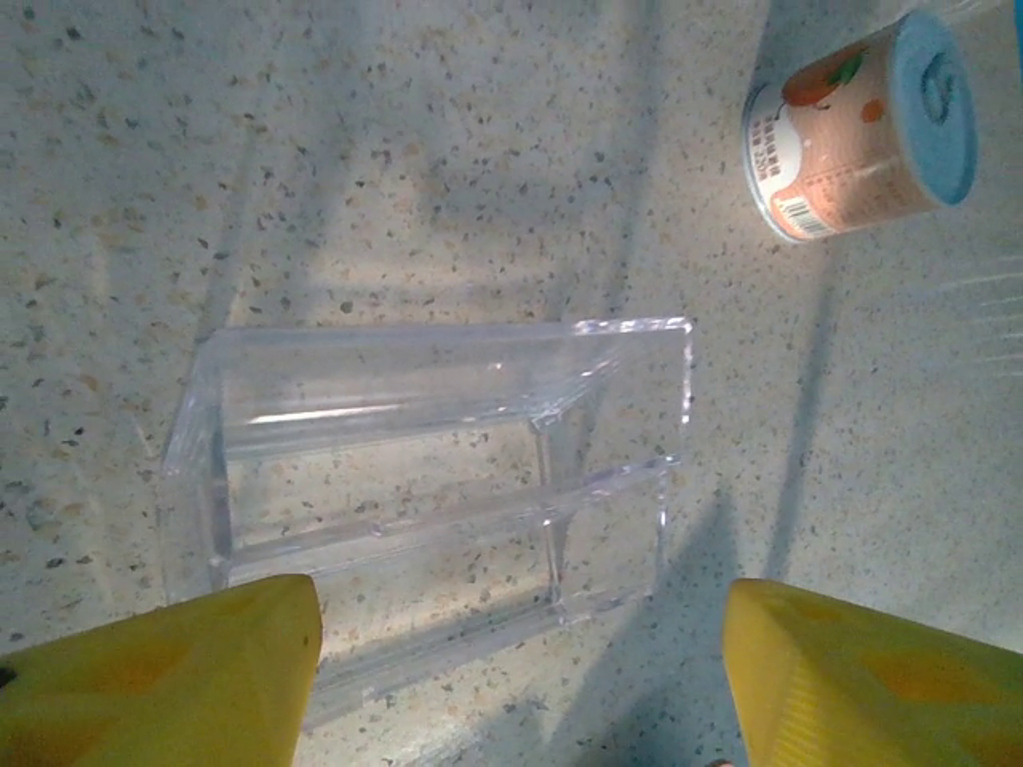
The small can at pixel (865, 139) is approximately 0.093 m in width.
